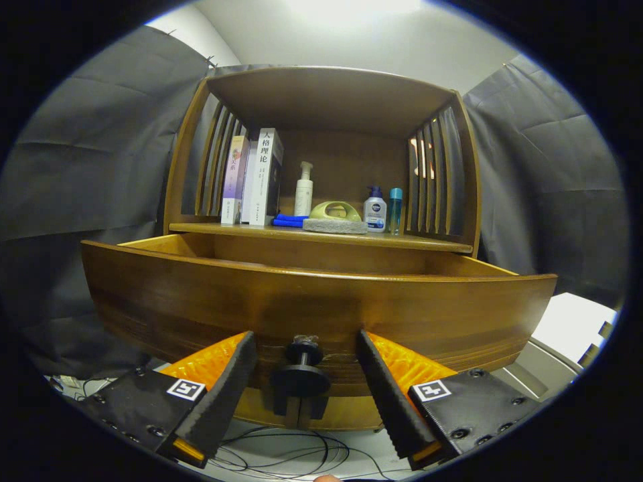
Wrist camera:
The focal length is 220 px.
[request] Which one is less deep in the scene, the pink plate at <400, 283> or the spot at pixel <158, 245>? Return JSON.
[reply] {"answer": null}
[request] The spot at pixel <313, 193> vs the spot at pixel <355, 308>: is the first one nearer the camera? Return JSON.
[reply] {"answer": false}
[request] Where in the image can you see a white pump bottle? Return JSON.
[reply] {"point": [303, 191]}
[request] Estimate depth: the small white bottle at <375, 211>. (in centimetres) Return JSON.
[reply] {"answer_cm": 56.5}
